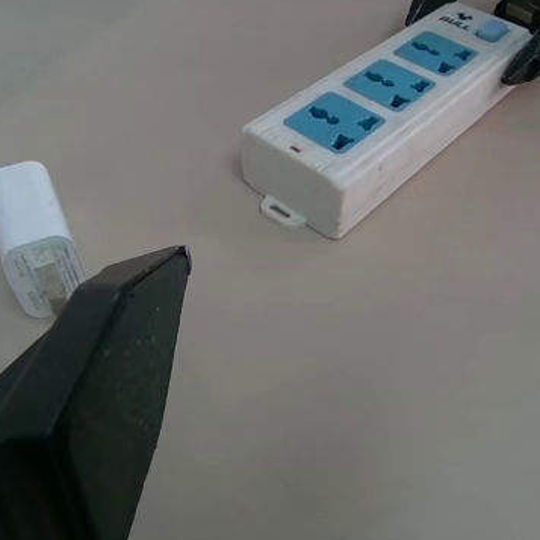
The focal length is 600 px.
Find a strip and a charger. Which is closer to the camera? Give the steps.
Strip: pixel (380, 109), depth ≈ 27.3 cm
Charger: pixel (34, 239), depth ≈ 20.9 cm
Depths: 20.9 < 27.3
Answer: charger
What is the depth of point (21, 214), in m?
0.218
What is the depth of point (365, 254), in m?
0.244
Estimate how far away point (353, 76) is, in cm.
29.2
